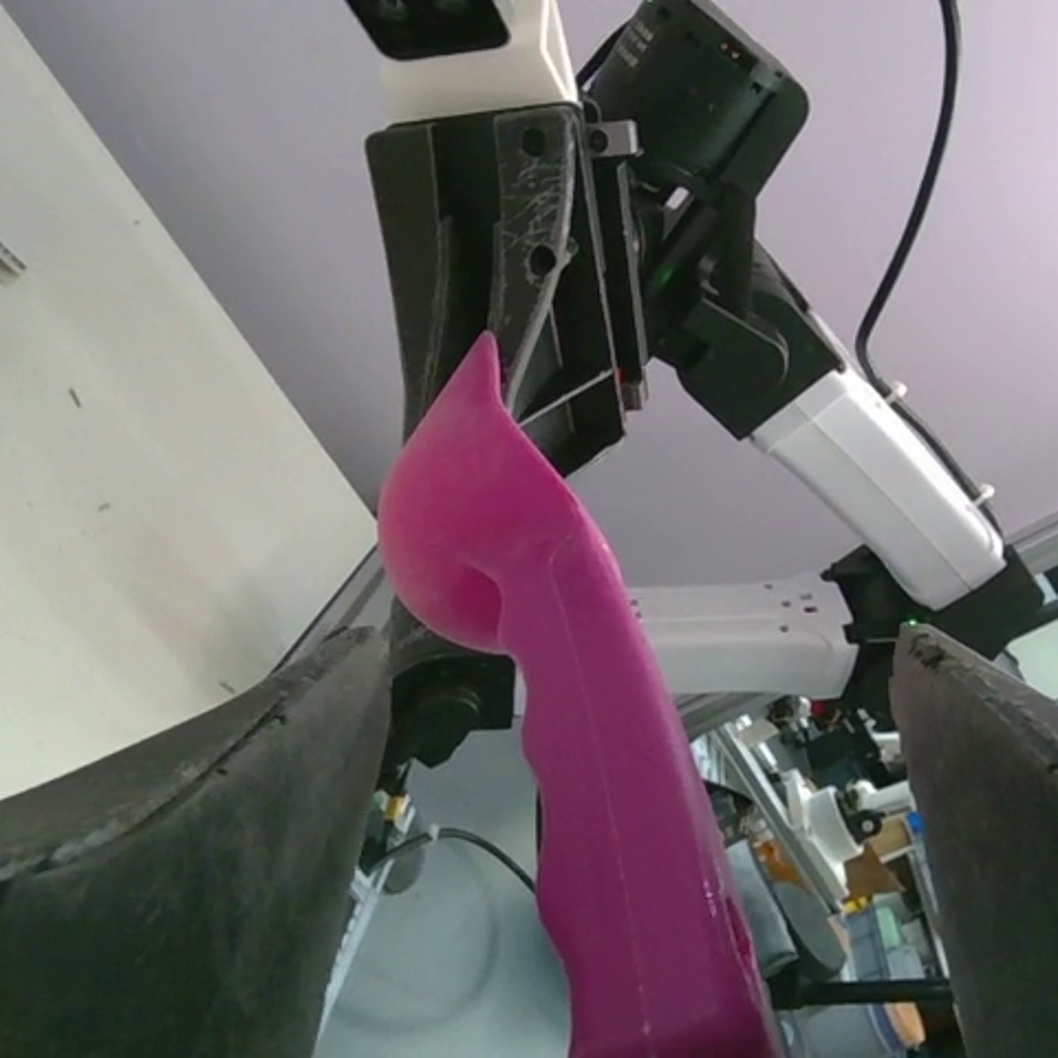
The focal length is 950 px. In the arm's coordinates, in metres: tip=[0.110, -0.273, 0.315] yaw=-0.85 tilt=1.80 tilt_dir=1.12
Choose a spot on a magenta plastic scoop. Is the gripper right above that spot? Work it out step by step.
Magenta plastic scoop: pixel (490, 541)
Going straight down, the gripper lands at: (616, 657)
Error right in the picture ≈ -0.015 m
Error up in the picture ≈ 0.039 m
Picture right, in the arm's axes = (cos(yaw), sin(yaw)) = (cos(-0.85), sin(-0.85)) = (0.660, -0.751)
Picture up, in the arm's axes = (-sin(yaw), cos(yaw)) = (0.751, 0.660)
Move = error right × picture right + error up × picture up = -0.015 × (0.660, -0.751) + 0.039 × (0.751, 0.660) = (0.019, 0.037) m
Target = tip + move = (0.110, -0.273) + (0.019, 0.037) = (0.129, -0.236) m
Length of the move = √(0.019² + 0.037²) = 0.042 m
Lined up (within 0.02 m)? 0.042 ≥ 0.02, so no
